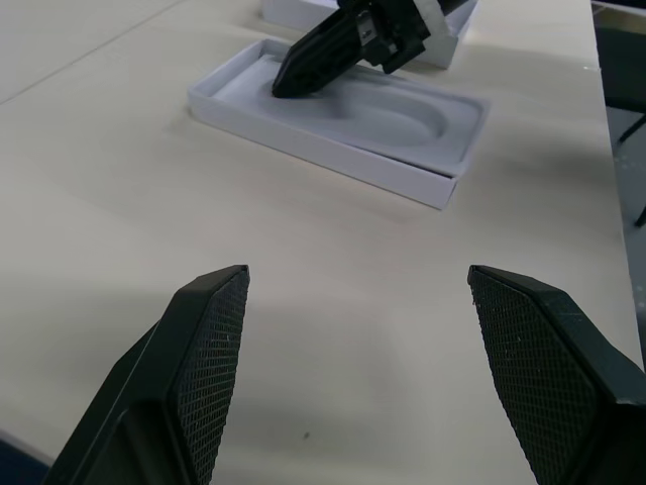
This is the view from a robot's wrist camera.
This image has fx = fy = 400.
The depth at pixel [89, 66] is 27.5 cm.
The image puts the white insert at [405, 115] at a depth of 26.2 cm.
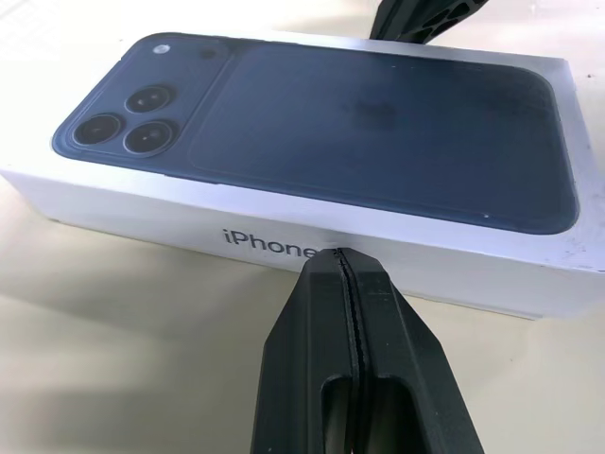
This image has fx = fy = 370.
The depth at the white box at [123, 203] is 10.3 cm.
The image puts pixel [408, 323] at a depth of 6.7 cm.
